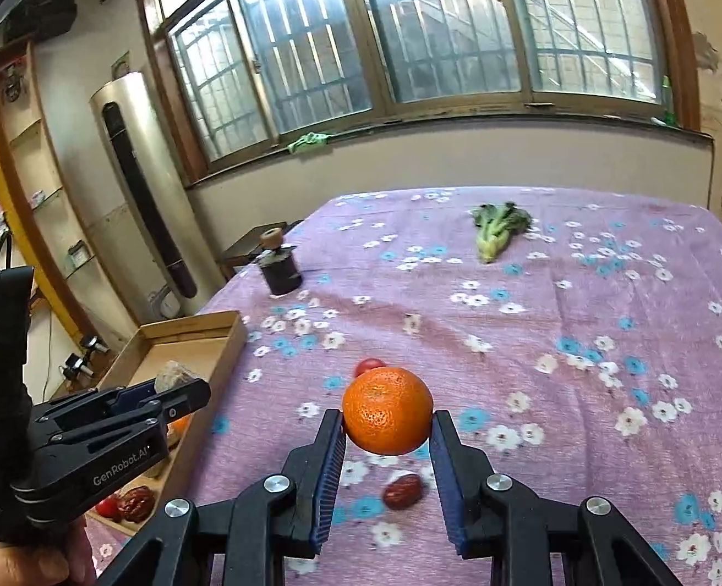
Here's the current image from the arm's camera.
| the firm orange at (387, 410) depth estimate (centimetres) | 10 |
| the point at (291, 109) camera depth (centimetres) | 166 |
| depth margin the point at (108, 347) over the point at (405, 447) (centimetres) | 145 |
| the point at (433, 54) to the firm orange at (387, 410) straight line (centimetres) | 160 |
| closer to camera (the point at (433, 54) vs the point at (310, 71)) | point at (433, 54) |
| closer to camera (the point at (600, 204) vs the point at (193, 171)) | point at (600, 204) |
